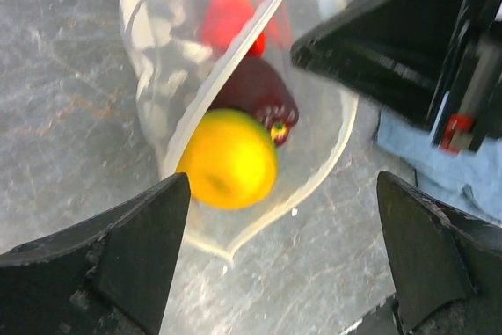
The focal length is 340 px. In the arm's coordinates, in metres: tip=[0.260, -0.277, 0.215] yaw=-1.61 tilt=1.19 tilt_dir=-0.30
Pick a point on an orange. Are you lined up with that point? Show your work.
Orange: at (229, 157)
Going straight down, the gripper lands at: (197, 195)
Gap right in the picture ≈ 0.010 m
Gap up in the picture ≈ 0.023 m
Picture right, in the arm's axes = (cos(yaw), sin(yaw)) = (cos(-1.61), sin(-1.61)) = (-0.039, -0.999)
Picture up, in the arm's axes = (-sin(yaw), cos(yaw)) = (0.999, -0.039)
Move = gap right × picture right + gap up × picture up = 0.010 × (-0.039, -0.999) + 0.023 × (0.999, -0.039) = (0.023, -0.011) m
New position = tip + move = (0.260, -0.277) + (0.023, -0.011) = (0.283, -0.288) m
Distance to move = √(0.023² + (-0.011)²) = 0.025 m
Lined up (within 0.02 m)? 0.025 ≥ 0.02, so no
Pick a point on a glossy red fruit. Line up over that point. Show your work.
Glossy red fruit: at (255, 90)
Going straight down, the gripper lands at: (197, 195)
Gap right in the picture ≈ 0.039 m
Gap up in the picture ≈ 0.083 m
Picture right, in the arm's axes = (cos(yaw), sin(yaw)) = (cos(-1.61), sin(-1.61)) = (-0.039, -0.999)
Picture up, in the arm's axes = (-sin(yaw), cos(yaw)) = (0.999, -0.039)
Move = gap right × picture right + gap up × picture up = 0.039 × (-0.039, -0.999) + 0.083 × (0.999, -0.039) = (0.081, -0.042) m
New position = tip + move = (0.260, -0.277) + (0.081, -0.042) = (0.341, -0.319) m
Distance to move = √(0.081² + (-0.042)²) = 0.091 m
Lined up to begin with (within 0.02 m)? 0.091 ≥ 0.02, so no
